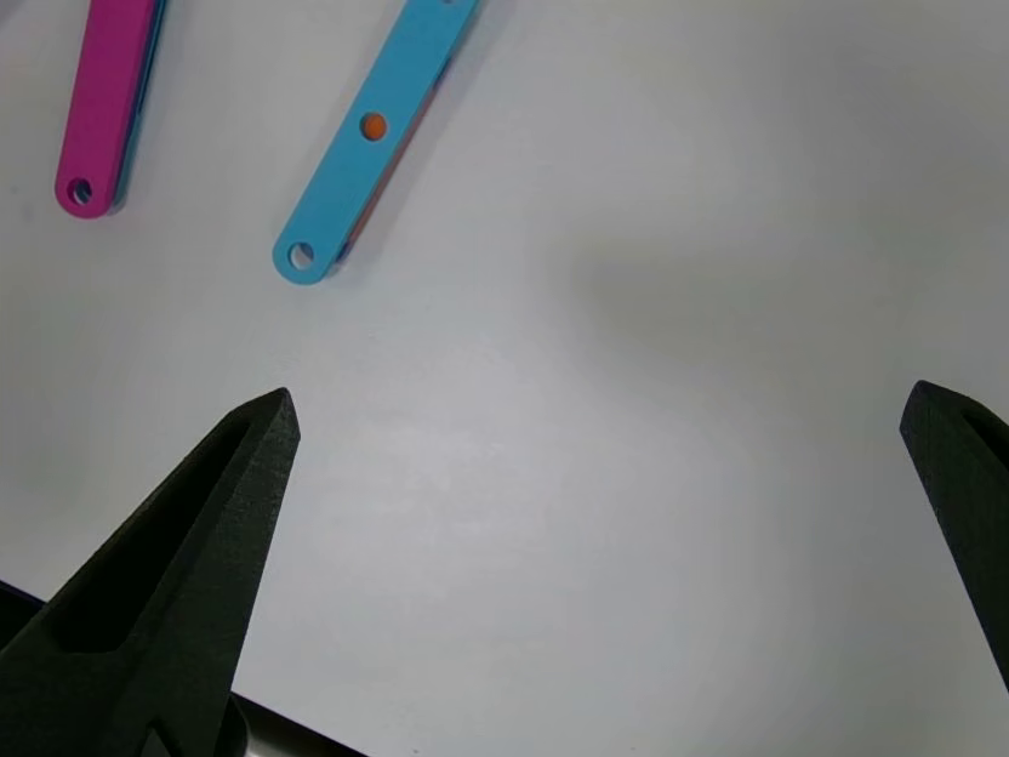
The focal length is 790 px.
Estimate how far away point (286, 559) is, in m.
0.308
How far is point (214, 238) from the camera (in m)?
0.289
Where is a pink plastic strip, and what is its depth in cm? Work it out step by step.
Pixel: (115, 40)
Endpoints: (72, 100), (132, 112)
Span in pixels = √((132 − 72)² + (112 − 100)²) = 61 px
Actual span ≈ 2.2 cm
Distance = focal length × actual span ÷ span in pixels = 790 × 2.2 ÷ 61 = 28.5 cm
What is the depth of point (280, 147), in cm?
28.1
